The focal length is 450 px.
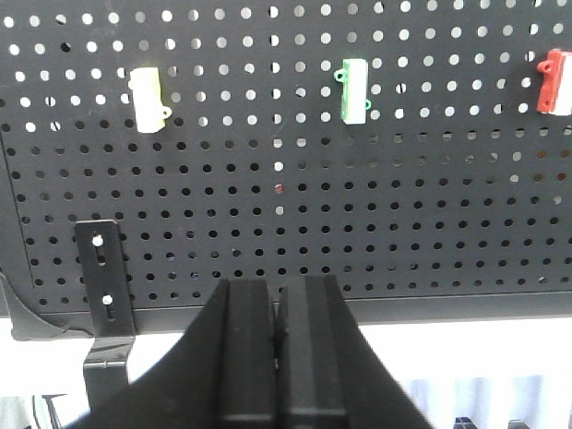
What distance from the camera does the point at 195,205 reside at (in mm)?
316

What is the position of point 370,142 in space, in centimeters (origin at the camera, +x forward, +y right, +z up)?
(30.7, 5.7, 4.9)

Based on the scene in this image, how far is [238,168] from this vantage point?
12.14 inches

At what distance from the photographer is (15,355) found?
13.53 inches

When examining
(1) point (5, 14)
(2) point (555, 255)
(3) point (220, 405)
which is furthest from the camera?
(2) point (555, 255)

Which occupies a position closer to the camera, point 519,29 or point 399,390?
point 399,390

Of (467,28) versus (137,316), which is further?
(137,316)

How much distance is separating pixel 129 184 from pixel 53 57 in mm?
92

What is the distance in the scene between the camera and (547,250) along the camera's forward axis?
340 mm

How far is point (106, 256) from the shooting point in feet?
1.07

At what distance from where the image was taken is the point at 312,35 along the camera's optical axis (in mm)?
281

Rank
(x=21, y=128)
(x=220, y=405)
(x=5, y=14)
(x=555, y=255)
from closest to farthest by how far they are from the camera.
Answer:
(x=220, y=405) < (x=5, y=14) < (x=21, y=128) < (x=555, y=255)

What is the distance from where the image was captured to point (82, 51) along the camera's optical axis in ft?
0.91

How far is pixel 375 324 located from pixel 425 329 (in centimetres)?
3.7

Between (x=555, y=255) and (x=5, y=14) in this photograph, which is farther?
(x=555, y=255)

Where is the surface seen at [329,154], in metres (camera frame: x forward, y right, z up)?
(0.309, 0.030, 0.041)

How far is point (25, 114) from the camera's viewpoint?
29.1 centimetres

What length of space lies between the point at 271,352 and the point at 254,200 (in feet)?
0.77

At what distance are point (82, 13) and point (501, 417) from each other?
1.42 m

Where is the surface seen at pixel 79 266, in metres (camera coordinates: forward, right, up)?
(0.330, -0.149, -0.037)

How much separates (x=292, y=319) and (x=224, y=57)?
22.7 centimetres

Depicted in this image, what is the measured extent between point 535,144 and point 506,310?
12.8 centimetres

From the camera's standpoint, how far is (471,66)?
293 millimetres
